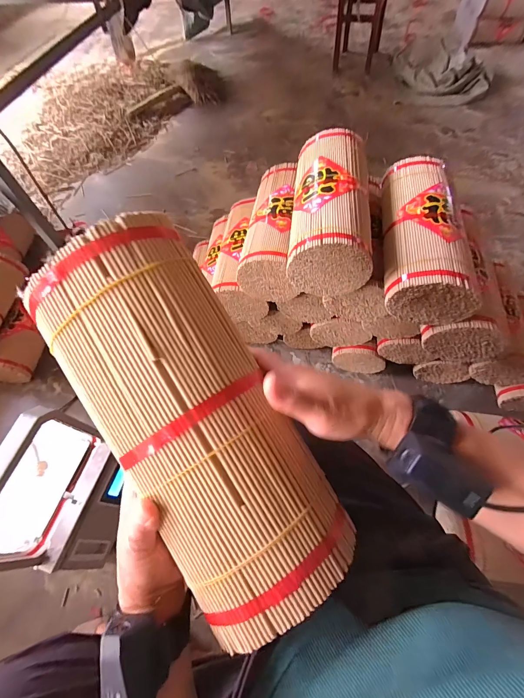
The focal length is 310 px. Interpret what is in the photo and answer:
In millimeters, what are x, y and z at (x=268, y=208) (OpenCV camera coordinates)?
(14, -304, 671)

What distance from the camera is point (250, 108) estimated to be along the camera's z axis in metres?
1.810

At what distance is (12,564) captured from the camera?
1.719 feet

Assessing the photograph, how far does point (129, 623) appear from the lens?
0.223 m

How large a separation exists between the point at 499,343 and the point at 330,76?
2160 mm

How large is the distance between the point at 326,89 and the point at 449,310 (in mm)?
2021

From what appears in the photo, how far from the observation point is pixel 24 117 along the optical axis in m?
1.920

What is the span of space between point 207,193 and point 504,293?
117.9 cm

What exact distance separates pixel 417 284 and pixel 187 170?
1.428 meters

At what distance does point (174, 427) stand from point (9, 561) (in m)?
0.547

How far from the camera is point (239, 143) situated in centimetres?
159.1

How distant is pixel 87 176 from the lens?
150.7 centimetres

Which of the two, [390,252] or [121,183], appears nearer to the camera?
[390,252]

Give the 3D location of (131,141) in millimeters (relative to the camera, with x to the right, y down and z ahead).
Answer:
(-676, -1081, 1617)

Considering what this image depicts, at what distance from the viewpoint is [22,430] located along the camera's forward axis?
506mm

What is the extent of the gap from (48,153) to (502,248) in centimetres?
214.6

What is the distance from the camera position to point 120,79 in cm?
189.5

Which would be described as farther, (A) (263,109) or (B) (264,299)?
(A) (263,109)

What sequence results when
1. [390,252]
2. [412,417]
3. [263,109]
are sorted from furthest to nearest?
[263,109] → [390,252] → [412,417]

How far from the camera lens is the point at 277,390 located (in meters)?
0.219

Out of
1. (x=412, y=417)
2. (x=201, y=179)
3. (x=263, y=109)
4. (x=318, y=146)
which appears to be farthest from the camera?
(x=263, y=109)

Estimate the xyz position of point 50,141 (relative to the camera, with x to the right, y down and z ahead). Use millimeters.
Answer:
(-1110, -1087, 1631)

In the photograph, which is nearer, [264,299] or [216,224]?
[264,299]
